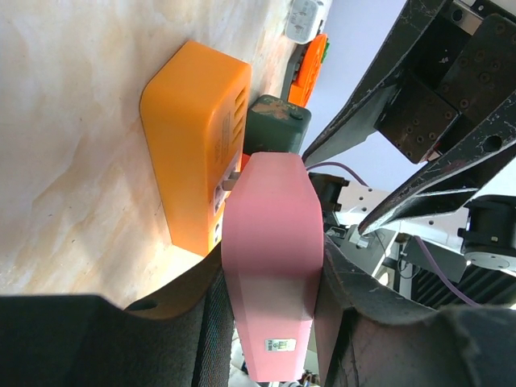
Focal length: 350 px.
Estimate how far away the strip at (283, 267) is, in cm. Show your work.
Real span: about 3.0 cm
Endpoints: (222, 267), (322, 267)
Span in pixels = 322 - 222 = 100 px
Depth = focal length * real span / span in pixels = 350 * 3.0 / 100 = 10.5 cm
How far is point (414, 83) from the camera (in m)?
0.22
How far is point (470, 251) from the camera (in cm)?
48.1
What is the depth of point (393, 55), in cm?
20.1
